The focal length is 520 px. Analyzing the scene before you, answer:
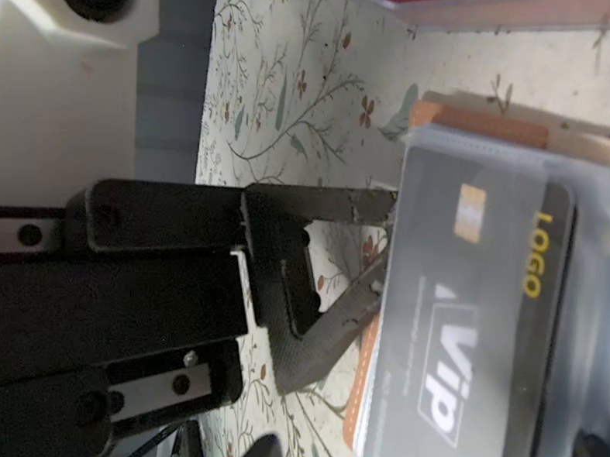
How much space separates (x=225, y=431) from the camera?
1.300 feet

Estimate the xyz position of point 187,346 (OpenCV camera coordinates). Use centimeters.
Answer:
(-3.3, 3.2, 17.7)

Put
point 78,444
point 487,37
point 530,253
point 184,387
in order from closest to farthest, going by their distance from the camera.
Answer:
point 530,253
point 487,37
point 78,444
point 184,387

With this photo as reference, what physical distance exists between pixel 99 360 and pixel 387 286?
0.253ft

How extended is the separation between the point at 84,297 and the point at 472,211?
0.107 m

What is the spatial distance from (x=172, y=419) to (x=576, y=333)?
0.130 meters

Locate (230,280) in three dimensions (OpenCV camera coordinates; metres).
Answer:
(-0.023, 0.016, 0.192)

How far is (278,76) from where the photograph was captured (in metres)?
0.312

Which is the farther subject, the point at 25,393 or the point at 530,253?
the point at 25,393

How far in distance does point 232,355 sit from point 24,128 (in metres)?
0.090

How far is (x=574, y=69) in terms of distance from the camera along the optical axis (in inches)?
3.78

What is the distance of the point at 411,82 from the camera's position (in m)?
0.162

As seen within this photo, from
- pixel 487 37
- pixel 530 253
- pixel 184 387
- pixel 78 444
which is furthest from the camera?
pixel 184 387

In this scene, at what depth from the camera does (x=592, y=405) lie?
86 millimetres

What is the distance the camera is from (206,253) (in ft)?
0.617

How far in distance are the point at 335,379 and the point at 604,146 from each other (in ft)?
0.495

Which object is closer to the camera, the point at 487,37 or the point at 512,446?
the point at 512,446

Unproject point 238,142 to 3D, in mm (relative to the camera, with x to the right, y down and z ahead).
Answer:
(-46, -62, 408)

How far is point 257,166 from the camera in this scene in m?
0.348

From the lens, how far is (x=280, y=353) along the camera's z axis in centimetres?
17.9

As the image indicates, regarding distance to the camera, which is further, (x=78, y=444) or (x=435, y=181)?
(x=78, y=444)

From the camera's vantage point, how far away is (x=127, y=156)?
0.616 feet

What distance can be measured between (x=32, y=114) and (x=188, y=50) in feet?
1.514
